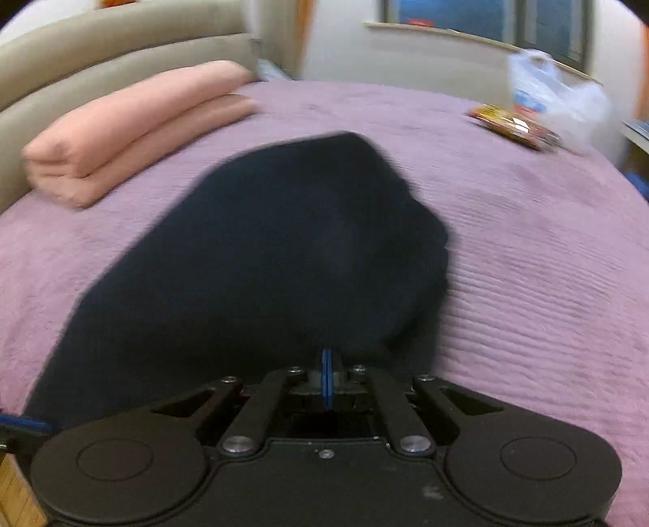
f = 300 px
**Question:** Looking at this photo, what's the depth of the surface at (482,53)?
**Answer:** 4 ft.

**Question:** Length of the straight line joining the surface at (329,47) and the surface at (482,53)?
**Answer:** 4 ft.

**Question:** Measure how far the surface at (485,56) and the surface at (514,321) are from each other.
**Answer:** 7 ft.

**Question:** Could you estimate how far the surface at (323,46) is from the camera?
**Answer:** 6 ft.

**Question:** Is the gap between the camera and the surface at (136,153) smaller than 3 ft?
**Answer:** Yes.

